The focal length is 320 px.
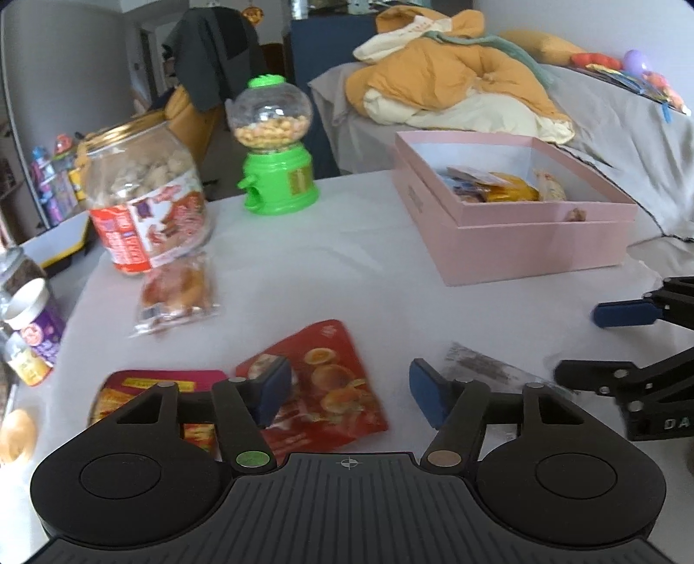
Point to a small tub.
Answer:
(34,317)

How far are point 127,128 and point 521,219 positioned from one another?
32.4cm

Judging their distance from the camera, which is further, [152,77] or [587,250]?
[152,77]

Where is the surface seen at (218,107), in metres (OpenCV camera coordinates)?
(-0.572, -0.786, 1.193)

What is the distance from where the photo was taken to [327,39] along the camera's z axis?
1143 mm

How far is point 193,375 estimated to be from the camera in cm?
17.7

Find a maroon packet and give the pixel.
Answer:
(143, 386)

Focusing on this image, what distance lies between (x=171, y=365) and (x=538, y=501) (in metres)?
0.212

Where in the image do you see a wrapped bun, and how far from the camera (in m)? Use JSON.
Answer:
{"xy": [173, 291], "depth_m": 0.215}

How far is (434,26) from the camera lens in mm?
886

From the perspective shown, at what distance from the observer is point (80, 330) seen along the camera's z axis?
21.3cm

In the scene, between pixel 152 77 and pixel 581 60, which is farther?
pixel 152 77

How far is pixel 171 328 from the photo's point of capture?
0.704ft

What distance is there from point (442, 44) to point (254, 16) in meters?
4.081

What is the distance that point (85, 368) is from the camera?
0.182 metres

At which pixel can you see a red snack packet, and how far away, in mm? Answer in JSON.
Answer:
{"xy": [329, 382], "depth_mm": 161}

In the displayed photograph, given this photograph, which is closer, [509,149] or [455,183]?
[455,183]

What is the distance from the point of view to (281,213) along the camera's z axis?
336 mm

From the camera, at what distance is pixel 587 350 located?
175 mm

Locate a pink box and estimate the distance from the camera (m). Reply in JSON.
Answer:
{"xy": [520, 234], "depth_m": 0.209}

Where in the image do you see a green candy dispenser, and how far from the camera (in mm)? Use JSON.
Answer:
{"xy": [277, 148], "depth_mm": 309}

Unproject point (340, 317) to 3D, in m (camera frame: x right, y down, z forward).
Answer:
(-0.005, 0.021, 0.217)

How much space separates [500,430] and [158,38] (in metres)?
5.929
